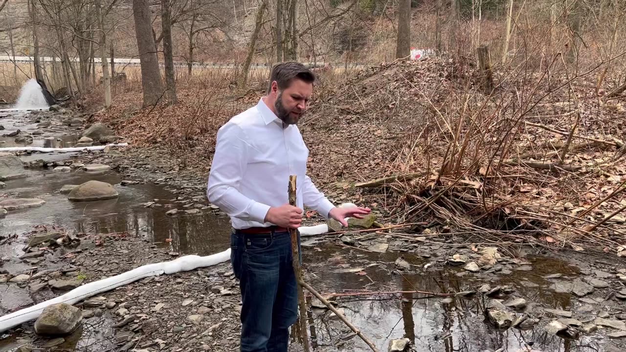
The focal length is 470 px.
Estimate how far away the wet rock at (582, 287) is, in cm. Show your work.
Edge pixels: (573, 282), (593, 292)
Physical span: about 21.1 cm
Span in the image = sqrt((593 - 573)^2 + (292 - 282)^2) = 22 px
Depth = focal length * physical span / span in the image = 470 * 21.1 / 22 = 450.8 cm
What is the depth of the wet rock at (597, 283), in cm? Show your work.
Edge pixels: (589, 280), (608, 287)
Physical span: about 19.5 cm
Span in the image = sqrt((608 - 589)^2 + (287 - 280)^2) = 20 px
Depth = focal length * physical span / span in the image = 470 * 19.5 / 20 = 458.2 cm
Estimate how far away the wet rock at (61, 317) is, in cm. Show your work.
Edge pixels: (36, 320), (82, 319)
Physical span: about 38.1 cm
Span in the image = sqrt((82 - 36)^2 + (320 - 319)^2) = 46 px
Depth = focal length * physical span / span in the image = 470 * 38.1 / 46 = 389.3 cm
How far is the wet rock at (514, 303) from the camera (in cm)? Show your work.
Edge pixels: (504, 304), (526, 304)
Physical span: about 19.7 cm
Span in the image = 526 - 504 = 22 px
Depth = focal length * physical span / span in the image = 470 * 19.7 / 22 = 420.9 cm
